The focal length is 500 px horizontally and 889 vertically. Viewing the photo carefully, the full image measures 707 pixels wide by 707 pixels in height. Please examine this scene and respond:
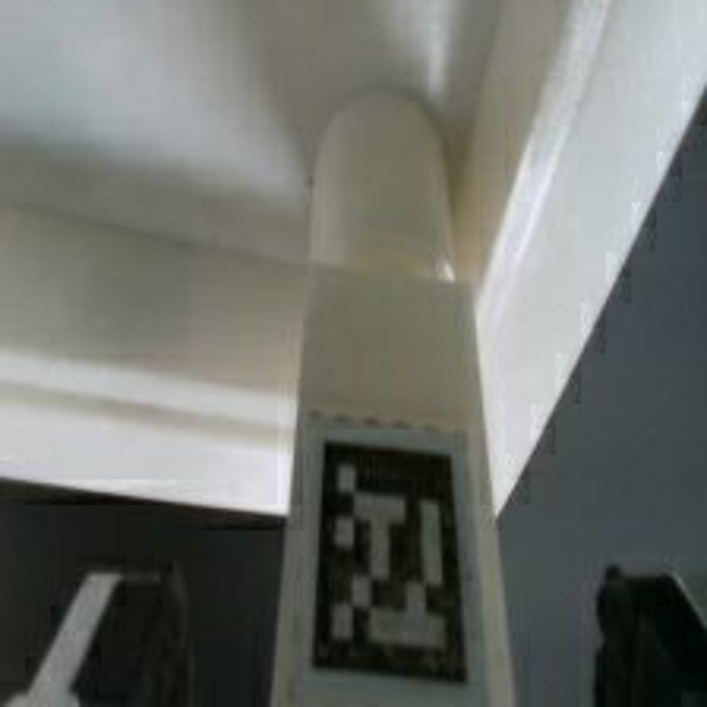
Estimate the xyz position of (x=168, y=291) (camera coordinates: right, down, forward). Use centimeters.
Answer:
(-4.7, -0.8, 12.5)

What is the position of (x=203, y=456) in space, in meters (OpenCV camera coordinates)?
(-0.040, 0.016, 0.129)

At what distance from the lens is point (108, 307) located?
0.391 feet

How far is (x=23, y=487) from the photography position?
0.188 meters

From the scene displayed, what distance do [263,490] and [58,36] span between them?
7.7 centimetres

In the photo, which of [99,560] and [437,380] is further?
[99,560]

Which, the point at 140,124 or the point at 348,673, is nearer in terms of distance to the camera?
the point at 348,673

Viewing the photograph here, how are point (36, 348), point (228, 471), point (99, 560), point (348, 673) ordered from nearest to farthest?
1. point (348, 673)
2. point (36, 348)
3. point (228, 471)
4. point (99, 560)

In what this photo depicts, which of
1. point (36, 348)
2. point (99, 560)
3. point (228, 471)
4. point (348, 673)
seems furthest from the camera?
point (99, 560)

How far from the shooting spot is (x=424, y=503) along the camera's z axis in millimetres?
76

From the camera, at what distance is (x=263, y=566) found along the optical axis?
0.724ft

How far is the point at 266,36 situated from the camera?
0.108 meters

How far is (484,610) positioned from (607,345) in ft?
0.361

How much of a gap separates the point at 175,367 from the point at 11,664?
22.6 centimetres

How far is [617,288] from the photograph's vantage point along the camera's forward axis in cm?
14.8

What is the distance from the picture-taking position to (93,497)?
0.631 ft

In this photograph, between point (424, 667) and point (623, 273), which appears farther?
point (623, 273)

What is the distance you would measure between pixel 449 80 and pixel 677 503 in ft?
0.520

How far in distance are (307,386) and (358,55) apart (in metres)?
0.048

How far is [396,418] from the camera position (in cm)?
8.2

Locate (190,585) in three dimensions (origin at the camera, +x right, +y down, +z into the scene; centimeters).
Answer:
(-7.6, 6.1, 22.7)

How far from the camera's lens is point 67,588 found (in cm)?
22.6
